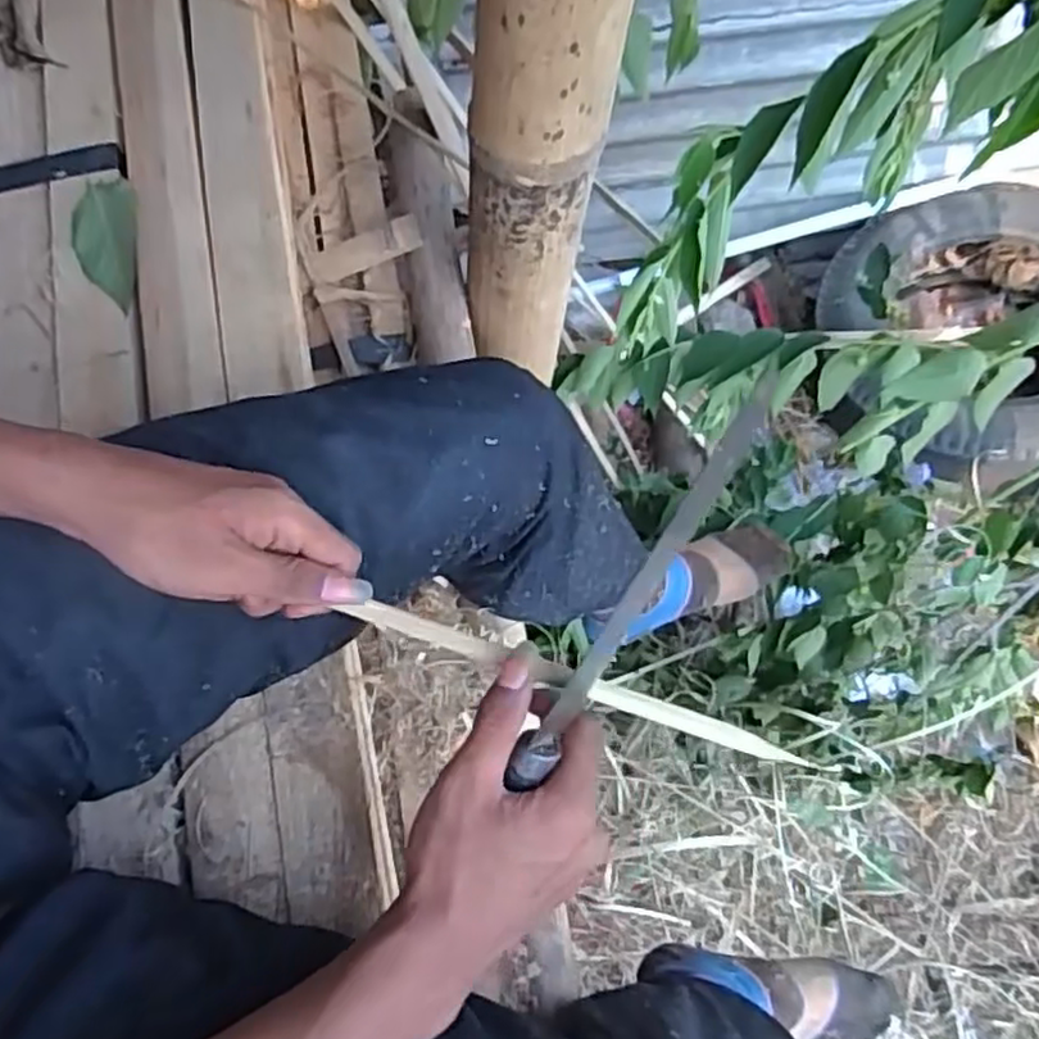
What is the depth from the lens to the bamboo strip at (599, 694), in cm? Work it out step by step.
Edge pixels: (342, 604), (813, 768)
Real span across the view ~ 22.3 cm
Apparent span = sqrt((813 - 342)**2 + (768 - 604)**2) = 499 px
Focal length ~ 840 px
Distance = focal length * real span / apparent span = 840 * 22.3 / 499 = 37.5 cm
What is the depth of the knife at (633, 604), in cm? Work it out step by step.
Edge pixels: (765, 384), (513, 792)
Real span across the view ~ 18.9 cm
Apparent span = sqrt((765 - 513)**2 + (792 - 384)**2) = 480 px
Distance = focal length * real span / apparent span = 840 * 18.9 / 480 = 33.1 cm
